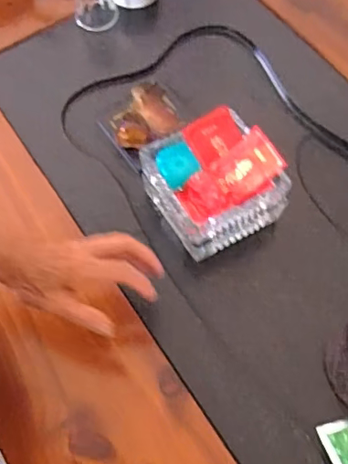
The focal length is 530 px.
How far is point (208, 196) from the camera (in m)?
0.54
